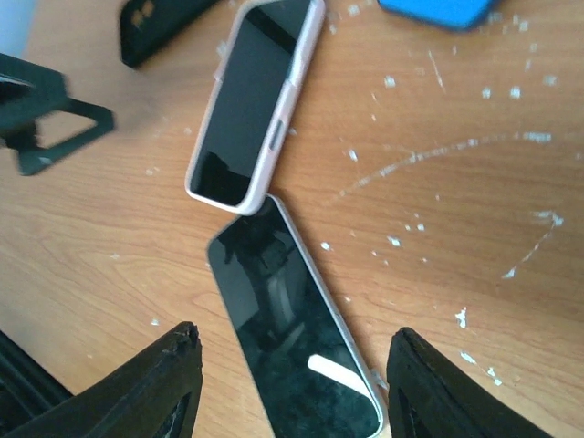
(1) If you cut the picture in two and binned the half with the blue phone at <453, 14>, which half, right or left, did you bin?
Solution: right
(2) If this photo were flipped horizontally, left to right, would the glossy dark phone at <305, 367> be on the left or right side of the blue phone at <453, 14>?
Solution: right
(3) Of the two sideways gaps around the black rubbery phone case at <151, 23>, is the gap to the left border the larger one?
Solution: no
